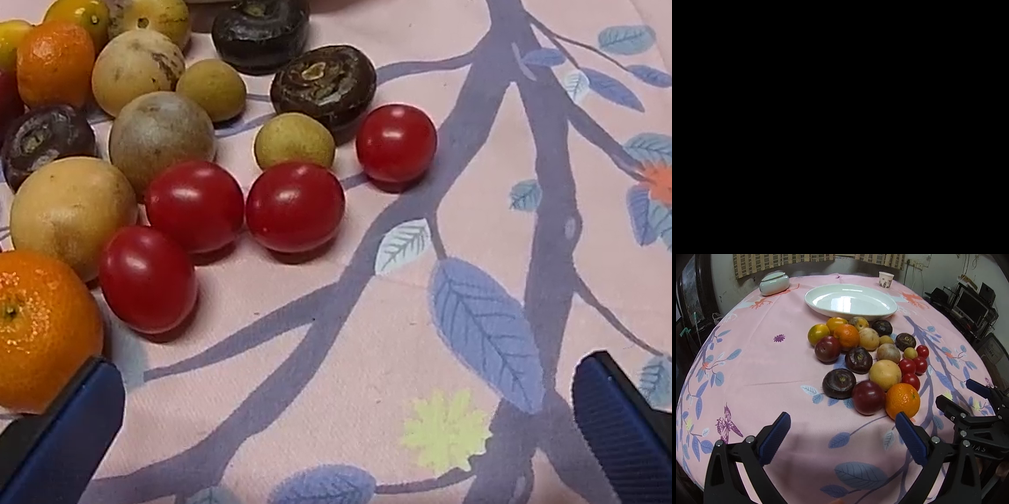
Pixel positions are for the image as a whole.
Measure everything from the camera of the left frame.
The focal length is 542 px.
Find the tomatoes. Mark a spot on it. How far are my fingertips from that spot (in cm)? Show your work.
Where the fingertips would meet: pixel (355, 354), depth ≈ 12.9 cm
Tomatoes: pixel (294, 207), depth ≈ 16.4 cm
Forward = object depth - fingertip depth = 16.4 - 12.9 = 3.5 cm
Right of the fingertips ≈ -1.8 cm
Down from the fingertips ≈ -3.6 cm
Total distance = sqrt(forward^2 + right^2 + down^2) = sqrt(3.5^2 + (-1.8)^2 + (-3.6)^2) = 5.3 cm
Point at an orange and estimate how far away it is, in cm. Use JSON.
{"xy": [28, 328], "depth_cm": 11.9}
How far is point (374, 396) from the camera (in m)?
0.146
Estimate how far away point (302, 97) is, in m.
0.203
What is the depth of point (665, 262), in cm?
17.2
